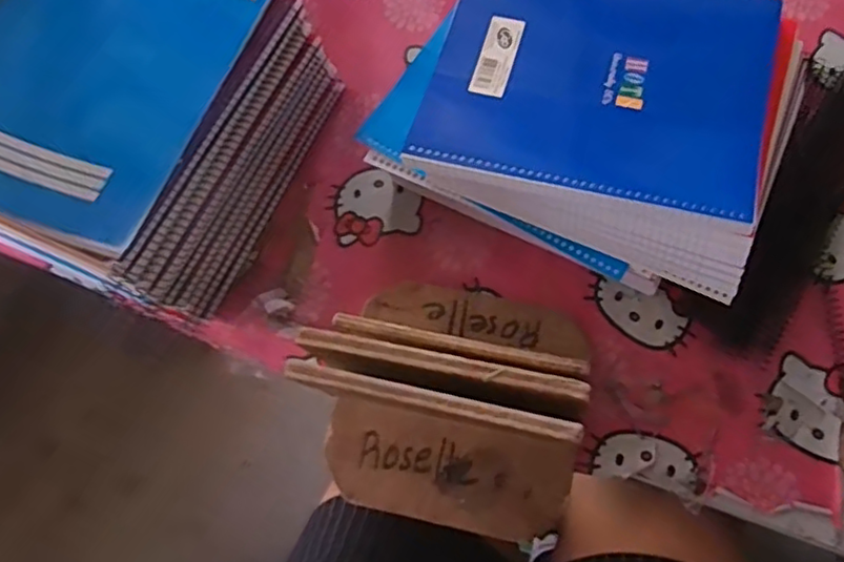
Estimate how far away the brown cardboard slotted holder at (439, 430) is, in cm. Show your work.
Edges: (284, 365), (582, 438)
Physical span ≈ 21.6 cm
Apparent span = √((582 − 284)² + (438 − 365)²) = 307 px
Focal length ≈ 660 px
Distance = focal length × physical span ÷ apparent span = 660 × 21.6 ÷ 307 = 46.4 cm
